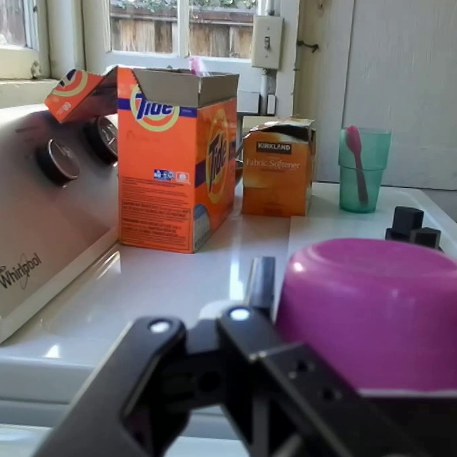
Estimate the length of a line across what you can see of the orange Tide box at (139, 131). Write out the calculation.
Real size ≈ 21.6 cm
Edge pixels: (136, 246), (142, 68)
Size in pixels = √((142 - 136)² + (246 - 68)²) = 178 px
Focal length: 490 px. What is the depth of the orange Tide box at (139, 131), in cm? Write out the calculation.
Depth = focal length × real size / size in pixels = 490 × 21.6 / 178 = 59.5 cm
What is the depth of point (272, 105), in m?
1.169
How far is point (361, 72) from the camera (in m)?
1.192
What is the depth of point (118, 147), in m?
0.593
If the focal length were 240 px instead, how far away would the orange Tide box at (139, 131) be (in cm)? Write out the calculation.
Depth = focal length × real size / size in pixels = 240 × 21.6 / 178 = 29.1 cm
